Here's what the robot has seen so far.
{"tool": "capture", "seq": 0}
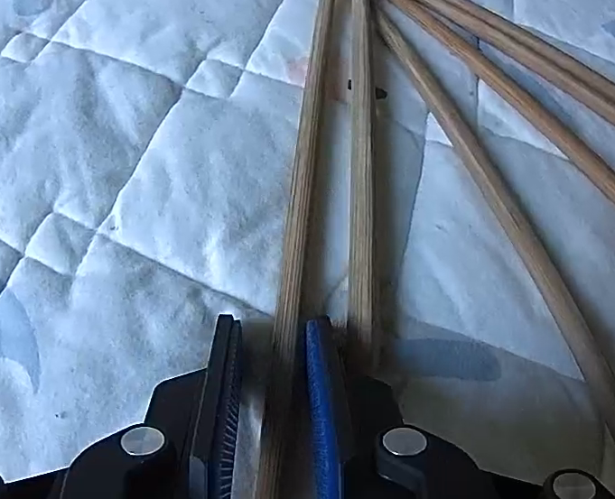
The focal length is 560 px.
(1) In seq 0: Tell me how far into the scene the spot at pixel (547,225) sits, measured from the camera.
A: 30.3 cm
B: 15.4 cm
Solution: B
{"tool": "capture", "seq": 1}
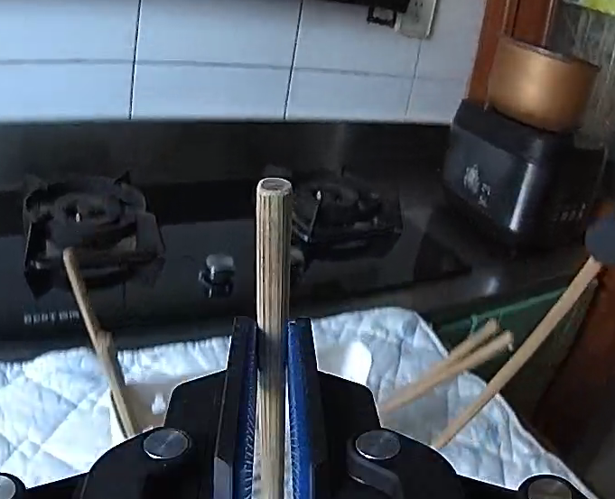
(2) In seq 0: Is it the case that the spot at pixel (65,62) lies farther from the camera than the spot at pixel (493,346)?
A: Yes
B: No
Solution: A
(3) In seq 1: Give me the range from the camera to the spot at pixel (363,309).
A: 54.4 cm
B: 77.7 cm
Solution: B
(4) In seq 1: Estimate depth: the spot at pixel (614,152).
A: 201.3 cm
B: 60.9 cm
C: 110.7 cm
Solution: C
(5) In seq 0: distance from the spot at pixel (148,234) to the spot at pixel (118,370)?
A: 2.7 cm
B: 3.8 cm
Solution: B
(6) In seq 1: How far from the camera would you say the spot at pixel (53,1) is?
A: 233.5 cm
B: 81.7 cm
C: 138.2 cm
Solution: B
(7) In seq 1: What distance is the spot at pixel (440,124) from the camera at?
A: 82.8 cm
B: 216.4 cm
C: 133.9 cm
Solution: C
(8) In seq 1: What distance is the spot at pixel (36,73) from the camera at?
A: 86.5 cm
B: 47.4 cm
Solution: A
